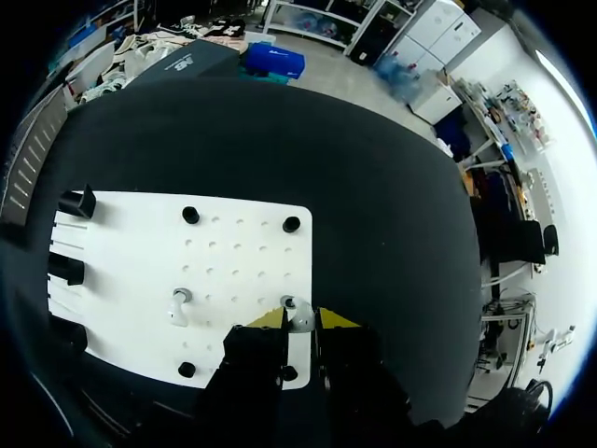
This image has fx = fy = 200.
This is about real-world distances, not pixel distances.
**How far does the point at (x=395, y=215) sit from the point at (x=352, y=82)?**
Roughly 216 cm

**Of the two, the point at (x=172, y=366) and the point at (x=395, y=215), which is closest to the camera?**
The point at (x=172, y=366)

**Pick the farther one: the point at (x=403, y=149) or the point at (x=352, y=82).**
The point at (x=352, y=82)

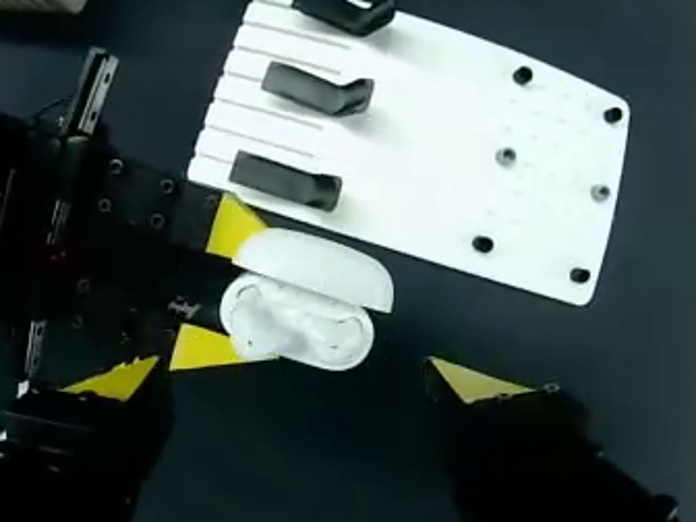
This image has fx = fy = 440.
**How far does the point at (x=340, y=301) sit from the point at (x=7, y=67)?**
Roughly 38 cm

